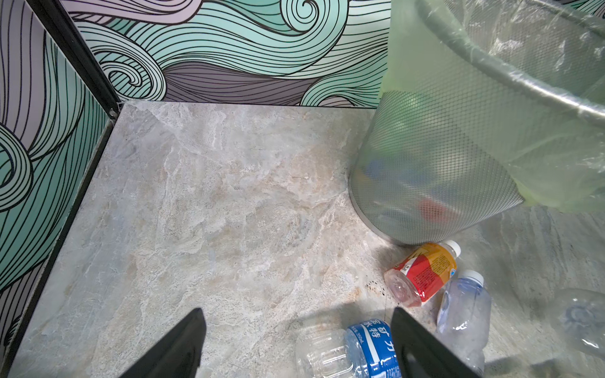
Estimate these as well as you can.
the blue-labelled bottle located at 360,346 left or right of hand: right
Wrist camera up/down from the tool axis toward the blue-labelled bottle located at 360,346: down
the blue-labelled bottle located at 360,346 forward separation from fingertips along the approach axis: 9.3 cm
